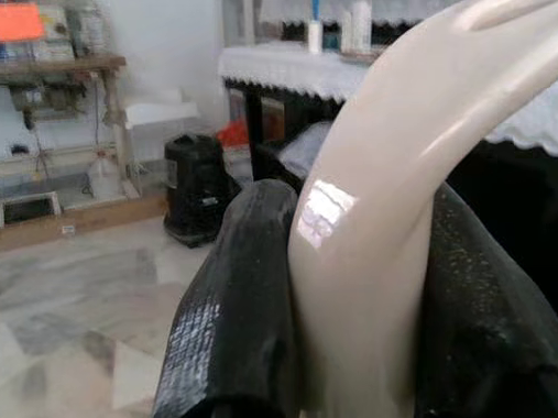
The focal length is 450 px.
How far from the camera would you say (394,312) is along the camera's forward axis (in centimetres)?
6.2

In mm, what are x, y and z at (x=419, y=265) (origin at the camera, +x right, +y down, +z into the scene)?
(19, 8, 61)

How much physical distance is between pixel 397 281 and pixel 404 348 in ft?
0.038

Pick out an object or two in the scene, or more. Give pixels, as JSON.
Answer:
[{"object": "cream dustpan handle", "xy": [396, 167]}]

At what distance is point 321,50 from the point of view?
1360mm

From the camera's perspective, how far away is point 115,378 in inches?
44.25

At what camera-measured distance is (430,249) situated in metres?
0.064

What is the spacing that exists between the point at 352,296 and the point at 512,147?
0.881 metres

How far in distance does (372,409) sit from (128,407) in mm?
1124

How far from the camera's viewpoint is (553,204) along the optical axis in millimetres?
860

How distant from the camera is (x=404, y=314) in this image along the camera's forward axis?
6.2cm

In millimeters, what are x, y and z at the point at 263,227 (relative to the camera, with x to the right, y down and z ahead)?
(-2, 3, 71)

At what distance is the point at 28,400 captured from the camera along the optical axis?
3.516ft

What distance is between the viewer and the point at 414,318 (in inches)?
2.48
